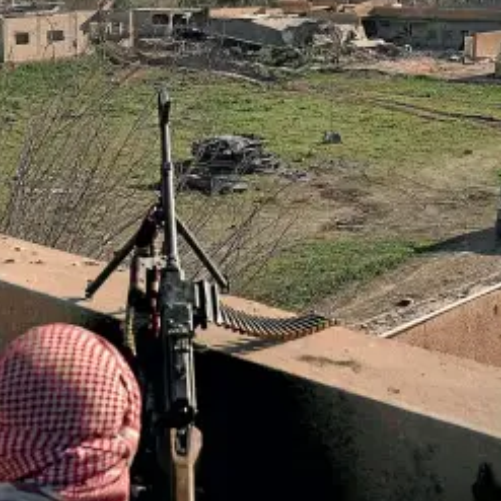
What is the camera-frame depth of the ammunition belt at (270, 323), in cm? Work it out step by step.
Opposite edges: (220, 313), (337, 324)
Actual size across the view ≈ 26.9 cm
Size in pixels = √((337 − 220)² + (324 − 313)²) = 118 px
Focal length ≈ 1160 px
Distance from the camera = focal length × actual size / size in pixels = 1160 × 26.9 / 118 = 264.4 cm
